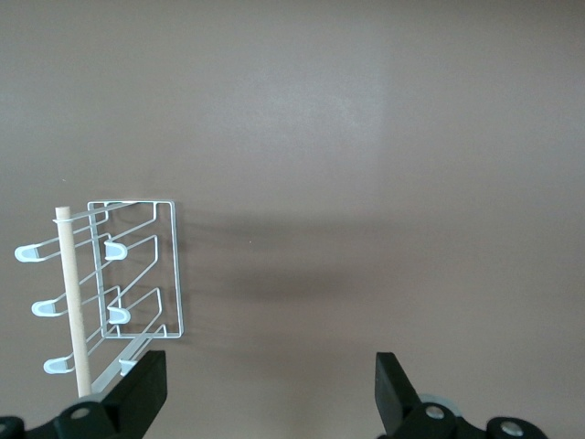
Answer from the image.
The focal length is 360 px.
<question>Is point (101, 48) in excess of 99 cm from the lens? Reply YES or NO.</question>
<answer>NO</answer>
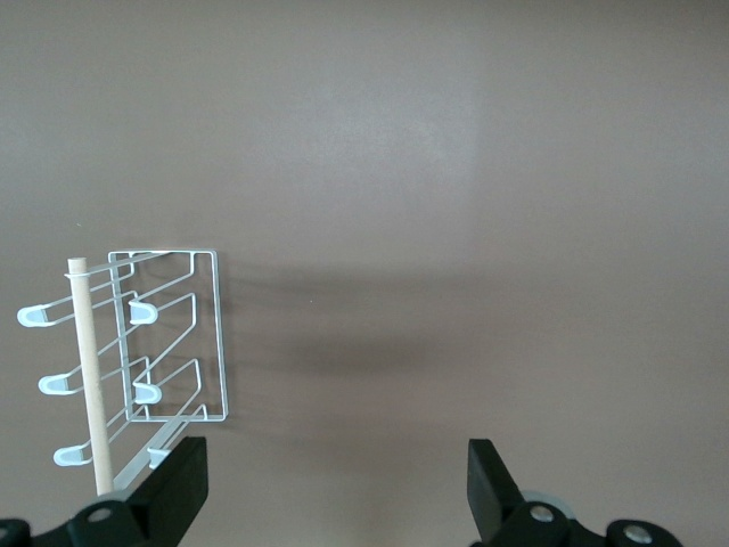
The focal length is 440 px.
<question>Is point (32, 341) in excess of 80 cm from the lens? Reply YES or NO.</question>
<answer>NO</answer>
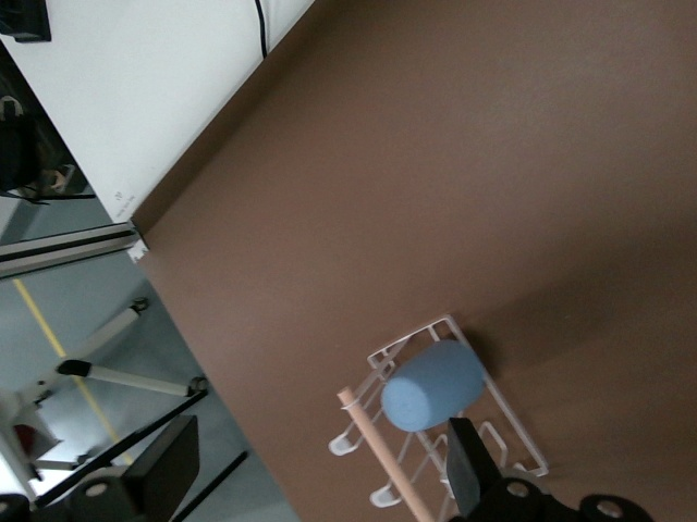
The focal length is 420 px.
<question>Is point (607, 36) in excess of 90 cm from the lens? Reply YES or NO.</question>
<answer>NO</answer>
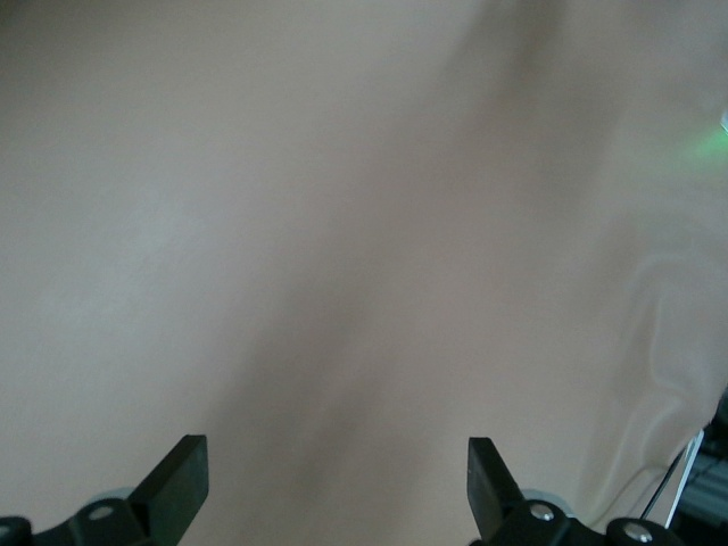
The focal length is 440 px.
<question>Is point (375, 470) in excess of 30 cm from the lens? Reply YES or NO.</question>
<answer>YES</answer>
